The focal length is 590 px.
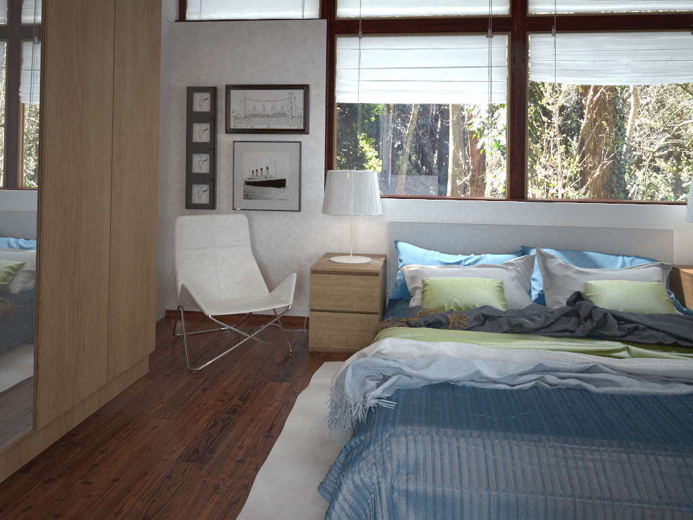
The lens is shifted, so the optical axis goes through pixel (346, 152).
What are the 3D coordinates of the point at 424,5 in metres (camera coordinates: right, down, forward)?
(0.57, -1.07, 4.28)

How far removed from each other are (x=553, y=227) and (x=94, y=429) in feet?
9.70

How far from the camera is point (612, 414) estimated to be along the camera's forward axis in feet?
6.69

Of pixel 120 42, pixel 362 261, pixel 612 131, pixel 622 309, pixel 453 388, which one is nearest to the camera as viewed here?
pixel 453 388

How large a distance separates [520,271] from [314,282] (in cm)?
124

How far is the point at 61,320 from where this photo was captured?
214 centimetres

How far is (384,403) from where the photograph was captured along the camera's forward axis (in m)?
2.10

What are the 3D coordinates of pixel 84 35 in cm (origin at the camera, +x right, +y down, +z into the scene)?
(-100, -45, 226)

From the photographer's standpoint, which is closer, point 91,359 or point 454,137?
point 91,359

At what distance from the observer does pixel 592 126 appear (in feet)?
13.6

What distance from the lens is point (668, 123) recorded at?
4069 mm

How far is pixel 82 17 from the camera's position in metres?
2.25

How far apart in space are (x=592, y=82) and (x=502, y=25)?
74cm

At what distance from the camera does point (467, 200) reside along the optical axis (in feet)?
13.5

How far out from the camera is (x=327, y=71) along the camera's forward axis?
4.27 meters

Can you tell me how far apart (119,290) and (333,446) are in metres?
1.11

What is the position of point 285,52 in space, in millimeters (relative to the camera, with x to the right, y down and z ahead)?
(-441, -729, 4295)

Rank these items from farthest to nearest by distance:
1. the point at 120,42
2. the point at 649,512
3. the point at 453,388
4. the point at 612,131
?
the point at 612,131 > the point at 120,42 > the point at 453,388 > the point at 649,512

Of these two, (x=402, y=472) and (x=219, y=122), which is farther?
(x=219, y=122)

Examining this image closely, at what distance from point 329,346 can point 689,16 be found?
3272 mm

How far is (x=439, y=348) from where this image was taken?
2.45 meters

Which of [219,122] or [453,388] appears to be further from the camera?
[219,122]

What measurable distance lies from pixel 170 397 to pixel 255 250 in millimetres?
1517
